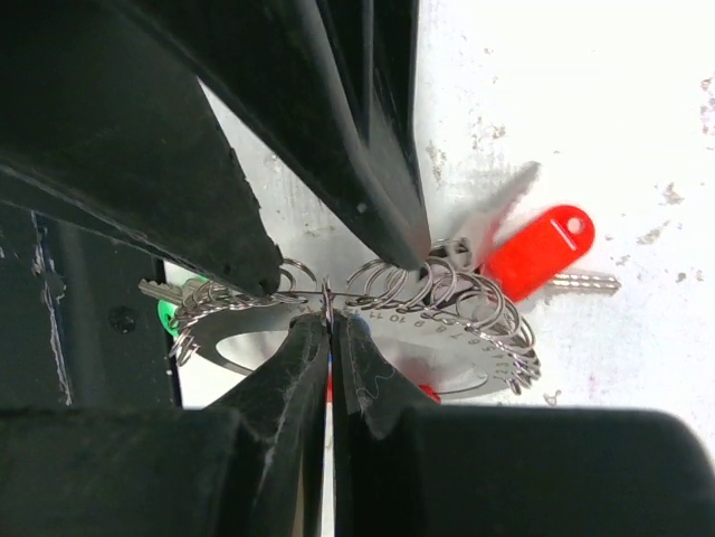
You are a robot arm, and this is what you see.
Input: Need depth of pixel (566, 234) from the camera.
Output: It's 19.2 centimetres away.
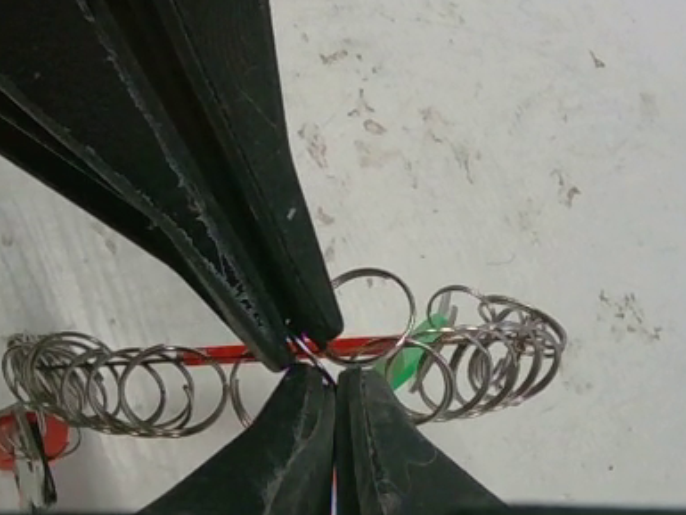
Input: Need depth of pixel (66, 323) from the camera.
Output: It's 26.6 centimetres away.
